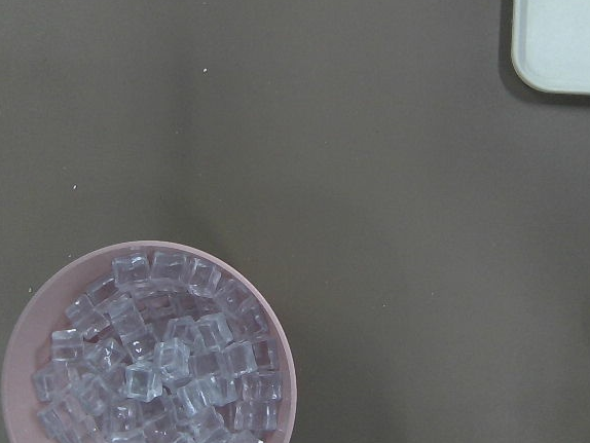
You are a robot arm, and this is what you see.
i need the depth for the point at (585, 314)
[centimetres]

I'd say 39.8 centimetres.

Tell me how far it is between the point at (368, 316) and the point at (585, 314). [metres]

approx 0.179 metres

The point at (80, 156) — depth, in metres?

Estimated at 0.421 metres.

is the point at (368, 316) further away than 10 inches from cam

Yep.

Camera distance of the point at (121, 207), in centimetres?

The depth is 41.8 centimetres.

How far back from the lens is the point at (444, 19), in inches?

Its depth is about 16.2 inches.

